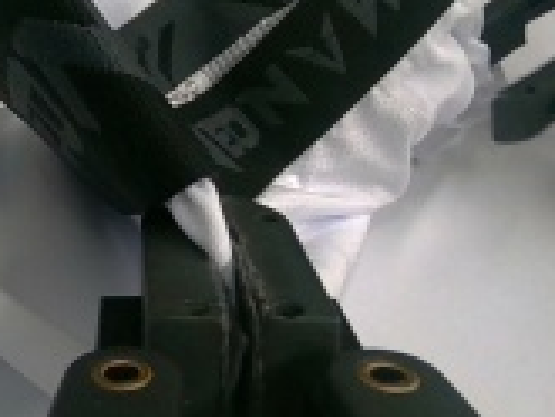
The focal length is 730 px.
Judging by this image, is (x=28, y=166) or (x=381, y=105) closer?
(x=28, y=166)

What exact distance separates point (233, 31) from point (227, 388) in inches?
6.61

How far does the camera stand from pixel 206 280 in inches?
3.59

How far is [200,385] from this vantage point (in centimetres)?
8.1

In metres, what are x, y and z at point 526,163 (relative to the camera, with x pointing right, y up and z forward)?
(0.116, 0.022, 0.377)

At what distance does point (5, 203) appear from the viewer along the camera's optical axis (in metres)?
0.177

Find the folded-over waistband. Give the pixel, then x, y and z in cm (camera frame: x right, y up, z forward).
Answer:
(223, 62), at (-1.7, 4.5, 22.6)

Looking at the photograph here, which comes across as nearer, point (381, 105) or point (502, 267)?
point (381, 105)

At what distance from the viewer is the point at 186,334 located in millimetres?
82

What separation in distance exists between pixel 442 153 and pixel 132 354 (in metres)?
0.275

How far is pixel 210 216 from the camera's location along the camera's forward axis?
0.335 feet

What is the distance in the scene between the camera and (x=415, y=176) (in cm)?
31.0

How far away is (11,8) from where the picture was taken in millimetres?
102

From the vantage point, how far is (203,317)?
0.270 feet

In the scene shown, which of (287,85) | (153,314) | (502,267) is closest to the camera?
(153,314)

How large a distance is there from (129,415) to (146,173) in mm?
45

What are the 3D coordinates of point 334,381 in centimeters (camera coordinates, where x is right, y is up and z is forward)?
(0.5, -1.7, 7.3)

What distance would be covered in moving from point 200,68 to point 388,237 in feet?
0.317
